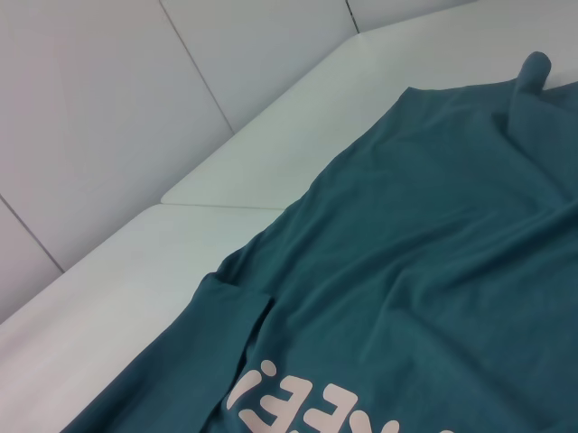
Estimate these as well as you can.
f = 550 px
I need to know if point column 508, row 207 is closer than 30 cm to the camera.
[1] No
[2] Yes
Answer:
[1]
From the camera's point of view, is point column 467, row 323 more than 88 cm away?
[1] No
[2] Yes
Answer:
[1]
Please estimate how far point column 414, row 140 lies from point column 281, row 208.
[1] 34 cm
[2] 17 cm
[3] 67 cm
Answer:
[2]
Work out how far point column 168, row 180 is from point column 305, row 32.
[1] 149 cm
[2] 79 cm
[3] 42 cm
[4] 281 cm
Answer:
[3]
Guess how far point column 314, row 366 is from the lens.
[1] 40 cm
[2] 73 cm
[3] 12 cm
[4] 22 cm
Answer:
[1]
